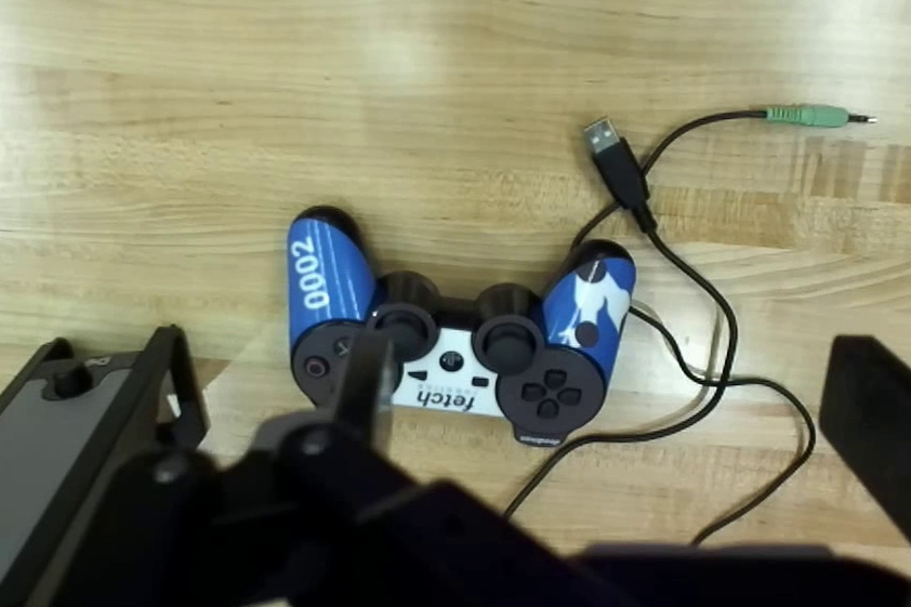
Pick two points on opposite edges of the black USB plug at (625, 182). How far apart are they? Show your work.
Real size ≈ 5.6 cm
Edges: (595, 121), (650, 232)
Size in pixels = √((650 − 595)² + (232 − 121)²) = 124 px
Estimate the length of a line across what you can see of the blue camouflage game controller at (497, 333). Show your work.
Real size ≈ 14.0 cm
Edges: (288, 308), (617, 348)
Size in pixels = √((617 − 288)² + (348 − 308)²) = 331 px
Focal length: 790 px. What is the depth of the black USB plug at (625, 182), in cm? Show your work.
Depth = focal length × real size / size in pixels = 790 × 5.6 / 124 = 35.7 cm
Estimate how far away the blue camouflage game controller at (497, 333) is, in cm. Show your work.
Depth = focal length × real size / size in pixels = 790 × 14.0 / 331 = 33.4 cm
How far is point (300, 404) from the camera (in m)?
0.393
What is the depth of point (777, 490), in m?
0.417
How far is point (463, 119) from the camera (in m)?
0.351
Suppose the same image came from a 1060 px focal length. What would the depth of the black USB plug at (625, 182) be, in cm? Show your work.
Depth = focal length × real size / size in pixels = 1060 × 5.6 / 124 = 47.9 cm
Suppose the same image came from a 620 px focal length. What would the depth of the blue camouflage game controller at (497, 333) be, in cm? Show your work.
Depth = focal length × real size / size in pixels = 620 × 14.0 / 331 = 26.2 cm
